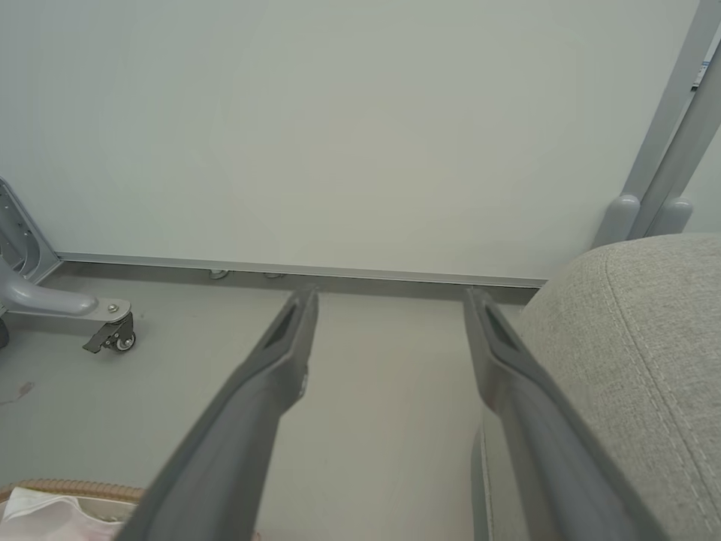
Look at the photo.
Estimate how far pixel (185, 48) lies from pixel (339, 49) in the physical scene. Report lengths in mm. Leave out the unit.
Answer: 186
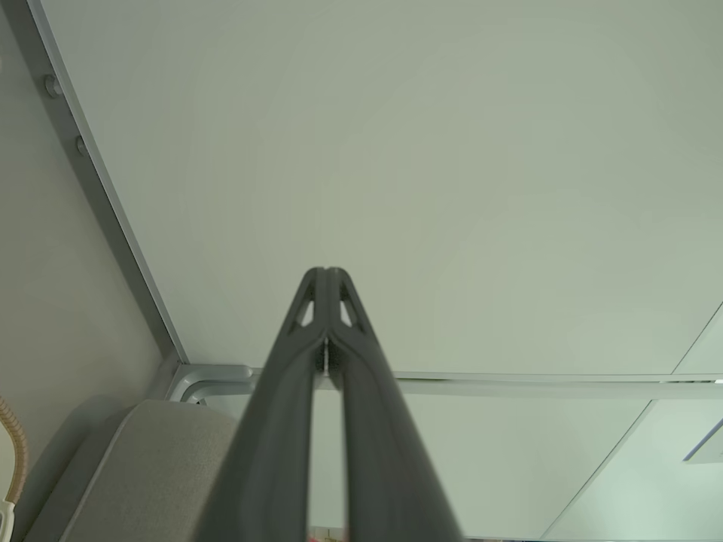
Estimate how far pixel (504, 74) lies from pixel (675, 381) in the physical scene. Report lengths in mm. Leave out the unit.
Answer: 820
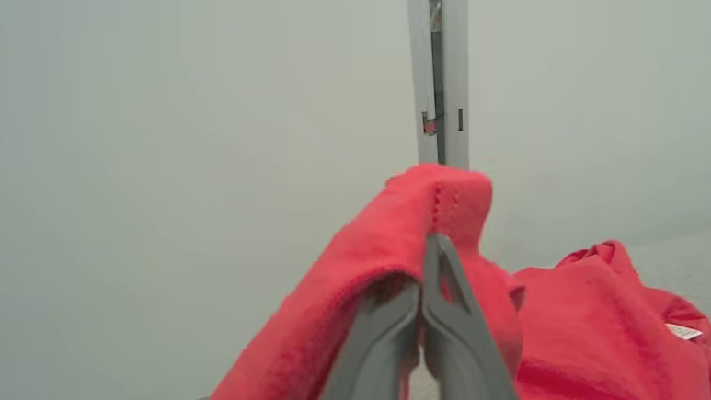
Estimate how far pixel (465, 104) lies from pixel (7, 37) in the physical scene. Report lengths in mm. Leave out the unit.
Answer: 602
